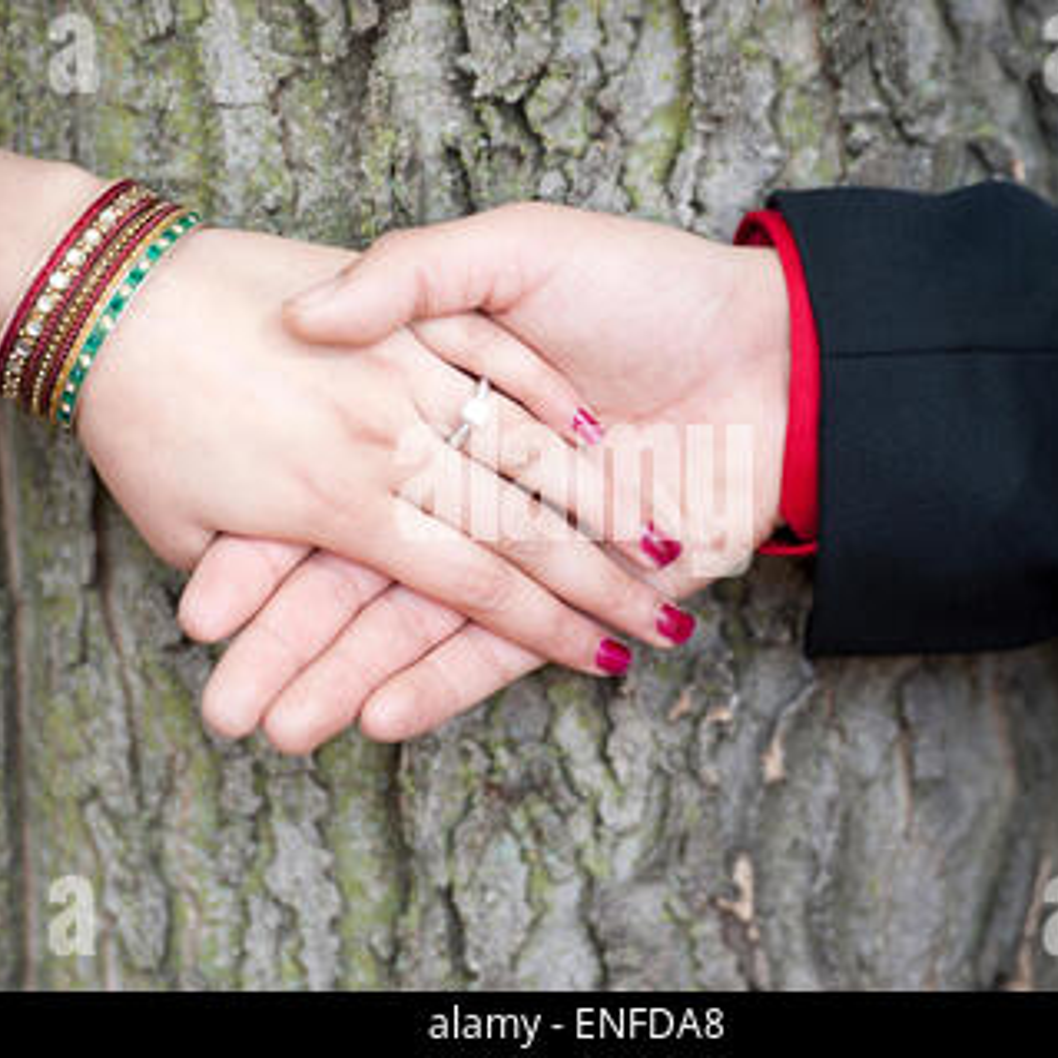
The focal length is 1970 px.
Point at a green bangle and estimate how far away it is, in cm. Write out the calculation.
Location: (117, 313)
Endpoints: (54, 419), (187, 213)
Size in the image = sqrt((187 - 54)^2 + (419 - 213)^2) = 245 px
Physical size ≈ 6.2 cm
Distance = focal length * physical size / size in the image = 1970 * 6.2 / 245 = 49.9 cm
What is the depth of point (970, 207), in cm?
51.3
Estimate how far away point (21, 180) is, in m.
0.506
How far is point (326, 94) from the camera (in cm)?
52.4
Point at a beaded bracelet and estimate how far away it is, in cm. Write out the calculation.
Location: (81, 296)
Endpoints: (11, 399), (154, 194)
Size in the image = sqrt((154 - 11)^2 + (399 - 194)^2) = 250 px
Physical size ≈ 6.4 cm
Distance = focal length * physical size / size in the image = 1970 * 6.4 / 250 = 50.4 cm
